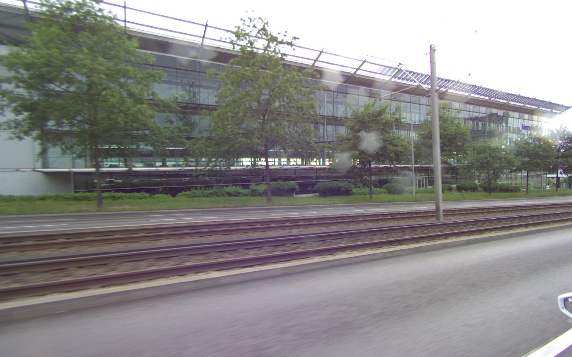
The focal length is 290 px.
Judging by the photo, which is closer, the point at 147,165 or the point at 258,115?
the point at 258,115

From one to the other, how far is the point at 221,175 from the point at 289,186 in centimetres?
1057

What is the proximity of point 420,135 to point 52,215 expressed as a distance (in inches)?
1413

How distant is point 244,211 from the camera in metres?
16.6

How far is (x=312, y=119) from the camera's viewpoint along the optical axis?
80.8 ft

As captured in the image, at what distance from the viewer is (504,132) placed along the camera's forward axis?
41.0m

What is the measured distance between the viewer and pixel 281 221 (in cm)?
1172

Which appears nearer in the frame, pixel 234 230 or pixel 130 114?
pixel 234 230

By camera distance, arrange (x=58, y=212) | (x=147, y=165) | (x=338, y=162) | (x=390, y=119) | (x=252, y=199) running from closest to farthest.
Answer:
(x=58, y=212), (x=252, y=199), (x=390, y=119), (x=338, y=162), (x=147, y=165)

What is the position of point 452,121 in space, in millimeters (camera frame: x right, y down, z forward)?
(19174, -6625, 34160)

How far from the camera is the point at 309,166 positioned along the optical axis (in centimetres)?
4290

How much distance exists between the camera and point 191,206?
20337mm

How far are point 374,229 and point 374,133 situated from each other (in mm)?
19886

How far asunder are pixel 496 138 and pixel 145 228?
1791 inches

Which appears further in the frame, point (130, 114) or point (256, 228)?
point (130, 114)

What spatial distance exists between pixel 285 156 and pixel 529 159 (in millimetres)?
43414

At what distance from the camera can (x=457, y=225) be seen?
430 inches

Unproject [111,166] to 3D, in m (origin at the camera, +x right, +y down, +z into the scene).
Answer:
(-17.37, -1.37, 28.86)

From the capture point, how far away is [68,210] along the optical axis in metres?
16.9

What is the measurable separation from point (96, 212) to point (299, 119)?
14537 millimetres

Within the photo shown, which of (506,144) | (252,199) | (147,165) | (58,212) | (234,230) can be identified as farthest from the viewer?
(506,144)

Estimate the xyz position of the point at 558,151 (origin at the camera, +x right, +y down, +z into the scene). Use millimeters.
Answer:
(47451, -4919, 51493)

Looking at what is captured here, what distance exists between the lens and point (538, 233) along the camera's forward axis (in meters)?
8.70
